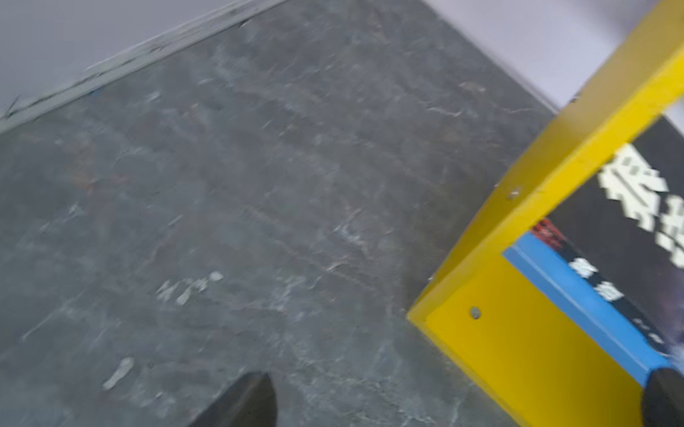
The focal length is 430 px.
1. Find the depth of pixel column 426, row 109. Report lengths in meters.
0.457 meters.
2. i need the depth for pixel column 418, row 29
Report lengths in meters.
0.517 meters.
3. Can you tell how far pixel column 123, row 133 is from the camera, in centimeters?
36.9 centimeters.
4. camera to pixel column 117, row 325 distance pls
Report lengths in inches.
12.4 inches.
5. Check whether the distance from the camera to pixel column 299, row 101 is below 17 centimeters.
No.
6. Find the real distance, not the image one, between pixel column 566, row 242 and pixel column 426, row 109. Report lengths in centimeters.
27.3 centimeters.
